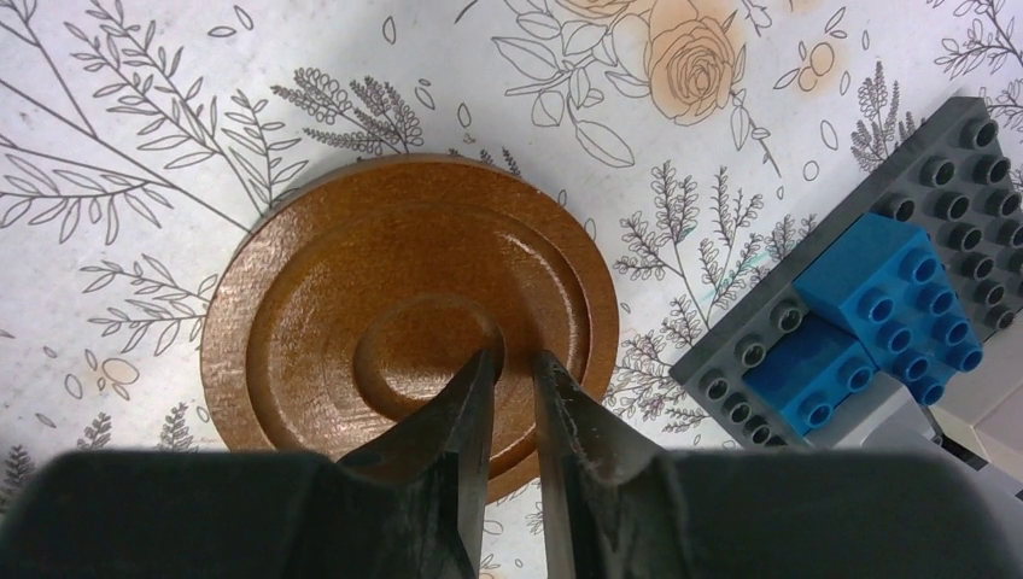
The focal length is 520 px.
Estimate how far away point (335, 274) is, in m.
0.12
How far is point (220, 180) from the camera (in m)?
0.12
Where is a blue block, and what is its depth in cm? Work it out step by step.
Location: (814, 368)
Opposite edges: (776, 409), (852, 335)
Size in pixels = √((852 − 776)² + (409 − 335)²) = 106 px
Physical size ≈ 3.2 cm
Distance from the camera = focal length × physical size / size in pixels = 520 × 3.2 / 106 = 15.7 cm
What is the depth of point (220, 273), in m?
0.13
